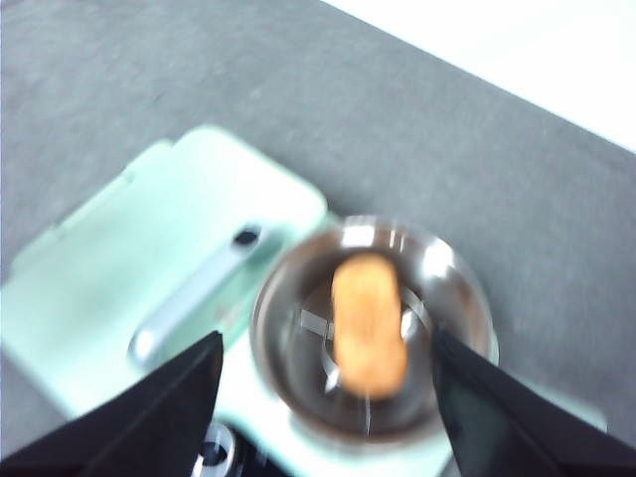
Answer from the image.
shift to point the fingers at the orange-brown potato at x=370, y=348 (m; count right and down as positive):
(0.027, 0.096)
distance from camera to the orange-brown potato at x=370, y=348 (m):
0.283
